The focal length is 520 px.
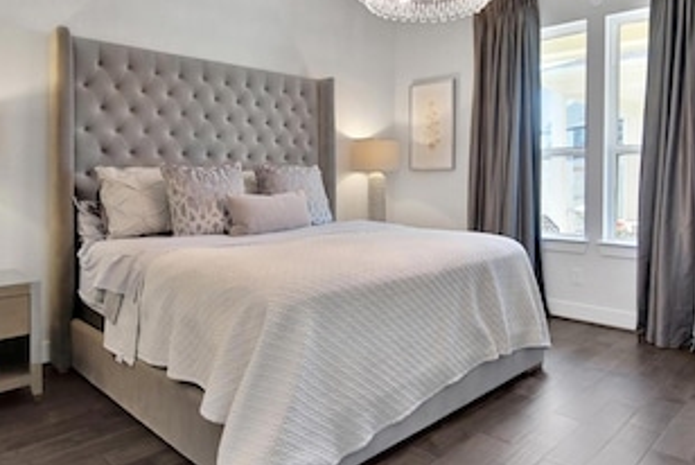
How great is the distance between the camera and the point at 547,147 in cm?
422

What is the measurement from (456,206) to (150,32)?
284cm

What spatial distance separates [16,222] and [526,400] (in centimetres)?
290

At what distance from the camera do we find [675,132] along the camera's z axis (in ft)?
10.8

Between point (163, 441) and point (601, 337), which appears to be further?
point (601, 337)

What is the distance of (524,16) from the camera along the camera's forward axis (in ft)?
13.0

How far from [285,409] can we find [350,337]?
13.2 inches

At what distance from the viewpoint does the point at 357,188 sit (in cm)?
487

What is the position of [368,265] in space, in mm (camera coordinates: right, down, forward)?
(98, 121, 2136)

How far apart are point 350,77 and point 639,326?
121 inches

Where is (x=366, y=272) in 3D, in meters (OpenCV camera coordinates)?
(0.09, 0.14, 2.05)

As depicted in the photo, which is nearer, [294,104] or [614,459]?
[614,459]

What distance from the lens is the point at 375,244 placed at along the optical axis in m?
2.60

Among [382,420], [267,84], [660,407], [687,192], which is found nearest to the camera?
[382,420]

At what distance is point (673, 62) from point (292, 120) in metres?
2.75

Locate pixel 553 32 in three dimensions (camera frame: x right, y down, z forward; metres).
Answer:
(1.66, -1.60, 3.97)

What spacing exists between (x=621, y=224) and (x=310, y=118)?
2573 millimetres

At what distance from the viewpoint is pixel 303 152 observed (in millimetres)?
4270

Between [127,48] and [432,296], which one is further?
[127,48]

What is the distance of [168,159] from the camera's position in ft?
11.6

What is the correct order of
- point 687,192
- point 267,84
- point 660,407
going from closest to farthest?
point 660,407, point 687,192, point 267,84

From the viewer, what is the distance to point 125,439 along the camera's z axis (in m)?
2.35

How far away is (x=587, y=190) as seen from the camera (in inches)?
154
